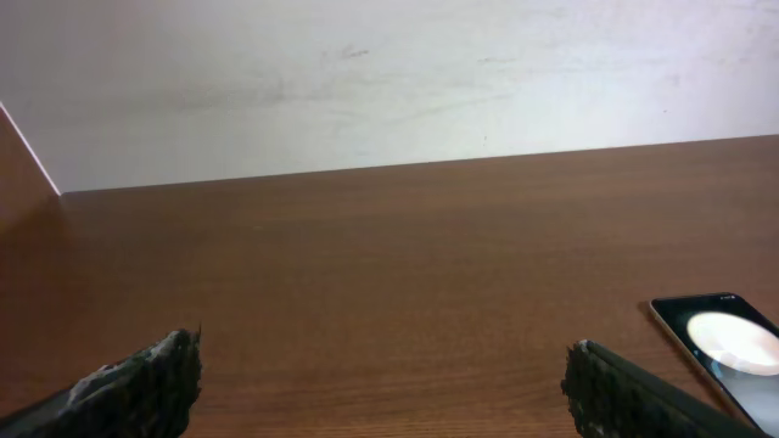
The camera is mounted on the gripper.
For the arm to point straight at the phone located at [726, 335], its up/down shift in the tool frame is 0.129 metres down.
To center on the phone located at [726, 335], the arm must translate right.
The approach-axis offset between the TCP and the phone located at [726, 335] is 0.149 metres.
